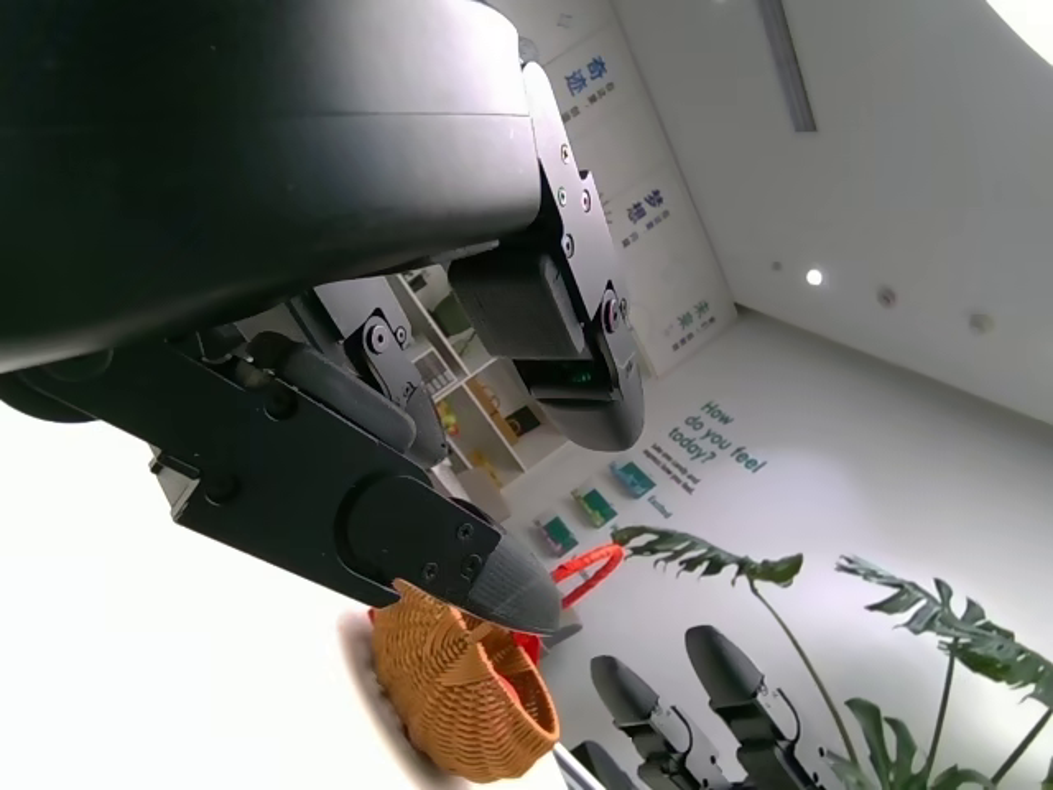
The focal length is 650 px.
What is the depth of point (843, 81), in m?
2.52
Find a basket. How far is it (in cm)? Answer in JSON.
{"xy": [463, 693], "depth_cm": 45.5}
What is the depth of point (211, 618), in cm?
36.7
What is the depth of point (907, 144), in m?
2.45
